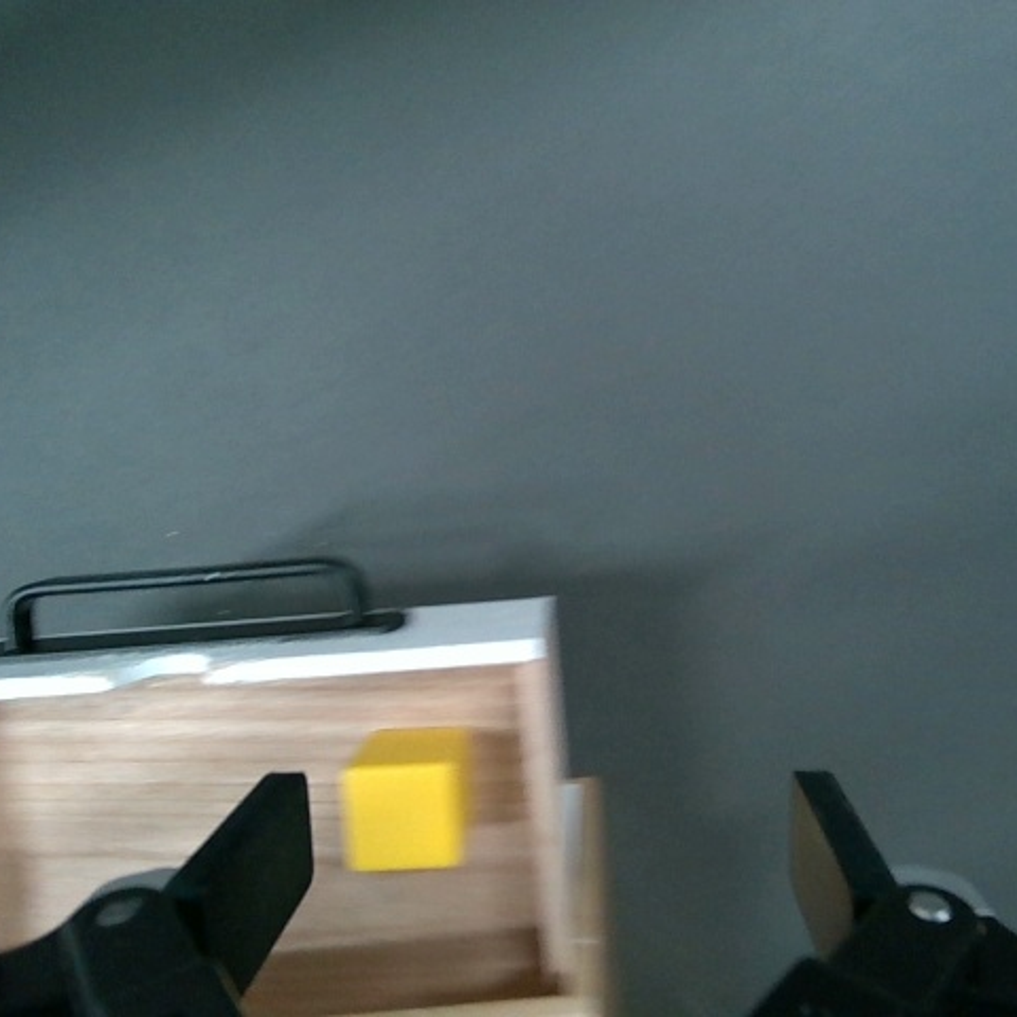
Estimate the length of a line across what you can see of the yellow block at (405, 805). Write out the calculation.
Actual size ≈ 6.3 cm
Opposite edges: (405, 729), (405, 869)
Size in the image = 869 − 729 = 140 px
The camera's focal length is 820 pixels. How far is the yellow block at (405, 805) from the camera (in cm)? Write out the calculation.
Depth = focal length × actual size / size in the image = 820 × 6.3 / 140 = 36.9 cm
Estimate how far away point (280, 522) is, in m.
0.506
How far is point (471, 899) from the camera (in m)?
0.423
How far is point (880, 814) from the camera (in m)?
0.546
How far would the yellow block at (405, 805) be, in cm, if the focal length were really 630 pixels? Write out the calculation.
Depth = focal length × actual size / size in the image = 630 × 6.3 / 140 = 28.4 cm
